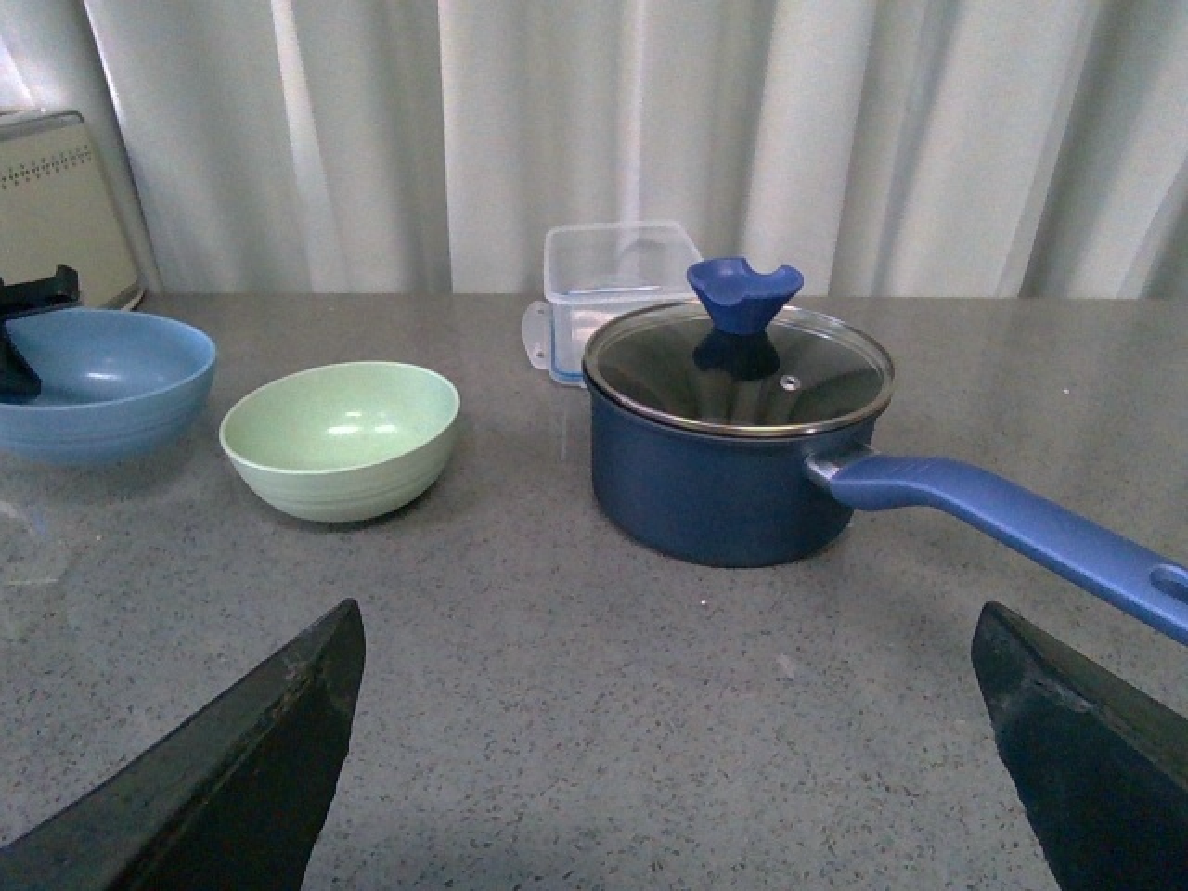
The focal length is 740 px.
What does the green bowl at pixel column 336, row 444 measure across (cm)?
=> The green bowl at pixel column 336, row 444: about 12.7cm.
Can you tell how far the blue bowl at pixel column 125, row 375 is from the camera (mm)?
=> About 495mm.
